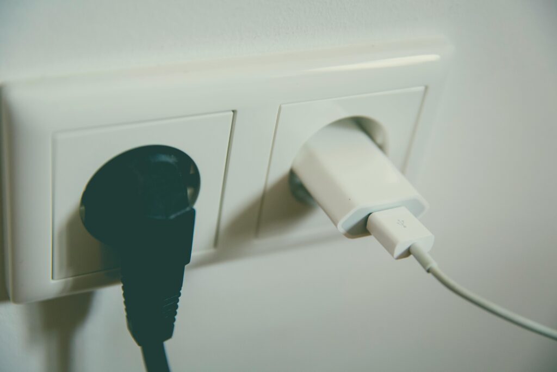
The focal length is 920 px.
What's the camera's distance to the white plastic housing @ (352, 178) in cm?
27.5 cm.
Find the distance between pixel (311, 5) and the camera. Answer in cm.
26.0 cm.
What depth does the camera see the ribbed cable strain relief at in cm?
26.8 cm.
the depth at pixel (342, 41) in cm?
27.1 cm.
How much distance separates the camera from pixel (264, 51) in cm?
26.1 cm.
depth of pixel (33, 293)
Answer in cm.
26.2 cm.
Let me check the distance from the ribbed cable strain relief @ (152, 300) to the white plastic housing @ (352, 178). Answer in cm.
7.0 cm.
